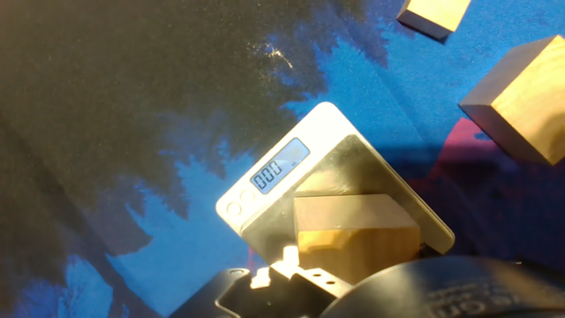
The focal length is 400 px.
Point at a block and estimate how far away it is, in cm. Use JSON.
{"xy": [513, 104], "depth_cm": 21.0}
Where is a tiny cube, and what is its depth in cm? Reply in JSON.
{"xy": [433, 16], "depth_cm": 22.6}
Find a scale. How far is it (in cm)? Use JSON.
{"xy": [322, 162], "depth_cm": 25.8}
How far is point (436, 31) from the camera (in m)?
0.24
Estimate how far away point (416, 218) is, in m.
0.26
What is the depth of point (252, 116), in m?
0.27
